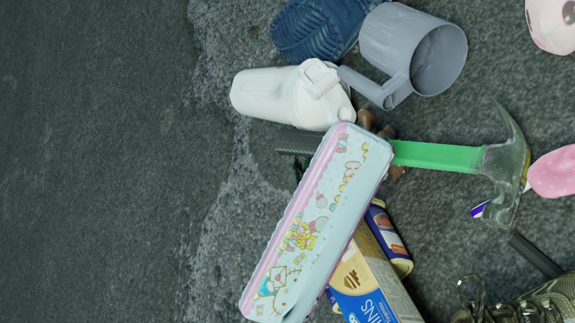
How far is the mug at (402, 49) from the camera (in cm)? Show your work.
Edge pixels: (361, 24), (458, 77)
Physical span across the line of sight ≈ 12.8 cm
Apparent span = √((458 − 361)² + (77 − 24)²) = 111 px
Focal length ≈ 600 px
Distance = focal length × physical span ÷ apparent span = 600 × 12.8 ÷ 111 = 69.2 cm
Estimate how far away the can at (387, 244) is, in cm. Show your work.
Edge pixels: (383, 200), (333, 312)
Physical span across the line of sight ≈ 14.5 cm
Apparent span = √((383 − 333)² + (312 − 200)²) = 123 px
Distance = focal length × physical span ÷ apparent span = 600 × 14.5 ÷ 123 = 70.7 cm
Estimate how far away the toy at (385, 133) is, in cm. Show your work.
Edge pixels: (360, 109), (401, 176)
Physical span across the line of sight ≈ 9.5 cm
Apparent span = √((401 − 360)² + (176 − 109)²) = 79 px
Distance = focal length × physical span ÷ apparent span = 600 × 9.5 ÷ 79 = 72.2 cm
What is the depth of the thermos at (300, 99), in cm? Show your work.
Edge pixels: (233, 107), (349, 87)
Physical span across the line of sight ≈ 16.6 cm
Apparent span = √((349 − 233)² + (107 − 87)²) = 118 px
Distance = focal length × physical span ÷ apparent span = 600 × 16.6 ÷ 118 = 84.4 cm
